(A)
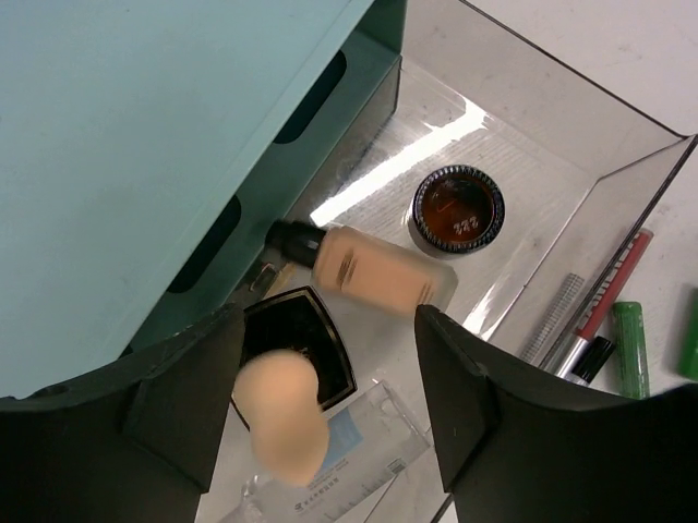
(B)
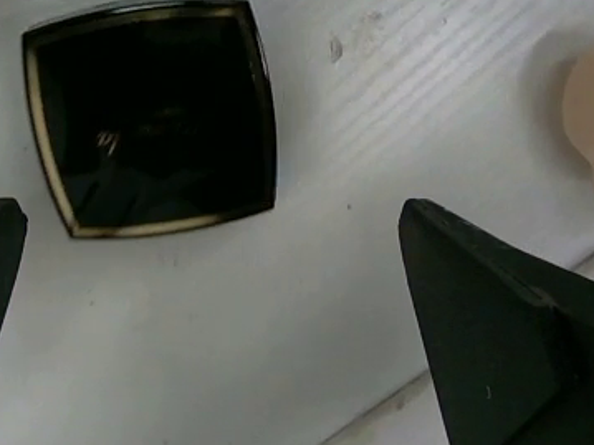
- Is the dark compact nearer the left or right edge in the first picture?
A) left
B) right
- B)
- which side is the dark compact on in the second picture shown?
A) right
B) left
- B)
